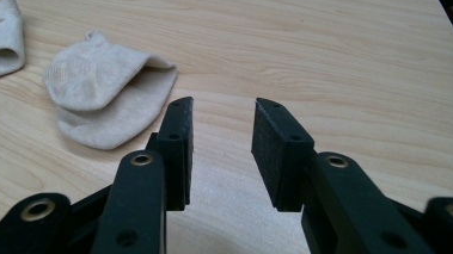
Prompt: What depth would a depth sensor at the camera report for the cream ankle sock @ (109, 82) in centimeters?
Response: about 17.9 cm

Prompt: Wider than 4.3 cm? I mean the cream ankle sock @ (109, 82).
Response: yes

